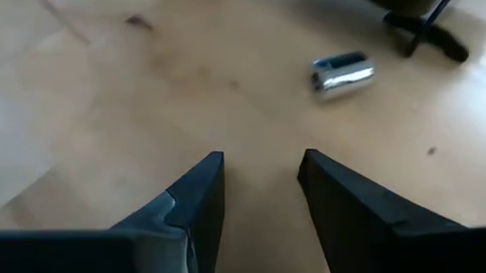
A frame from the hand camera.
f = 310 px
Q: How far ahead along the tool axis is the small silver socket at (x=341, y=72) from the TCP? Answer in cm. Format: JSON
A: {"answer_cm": 2.8}
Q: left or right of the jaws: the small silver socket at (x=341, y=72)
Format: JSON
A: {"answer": "right"}
